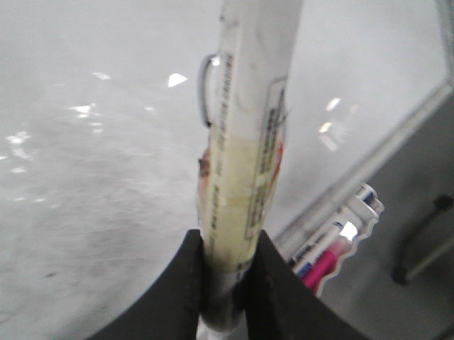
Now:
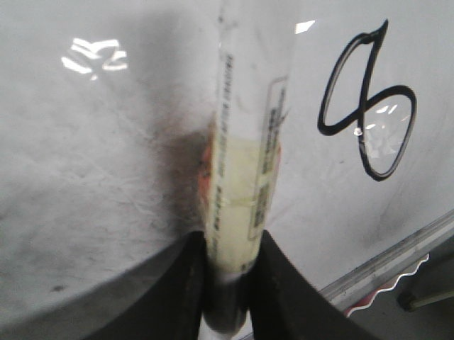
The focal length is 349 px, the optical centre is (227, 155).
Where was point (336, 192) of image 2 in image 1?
hidden
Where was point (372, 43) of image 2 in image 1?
hidden
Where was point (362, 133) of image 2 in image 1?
hidden
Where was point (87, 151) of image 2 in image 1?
[41, 178]
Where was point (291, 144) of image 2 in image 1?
[193, 142]
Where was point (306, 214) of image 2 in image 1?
hidden
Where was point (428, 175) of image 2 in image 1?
[316, 142]
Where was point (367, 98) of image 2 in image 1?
hidden
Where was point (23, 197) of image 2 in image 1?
[5, 219]
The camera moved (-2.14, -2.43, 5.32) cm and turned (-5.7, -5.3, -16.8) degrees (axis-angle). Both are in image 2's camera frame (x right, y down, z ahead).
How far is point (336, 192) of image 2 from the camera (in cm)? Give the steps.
In image 1: hidden, so can't triangulate
Depth ≈ 16.5 cm
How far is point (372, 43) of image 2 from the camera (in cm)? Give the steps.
In image 1: hidden, so can't triangulate
Depth ≈ 14.6 cm
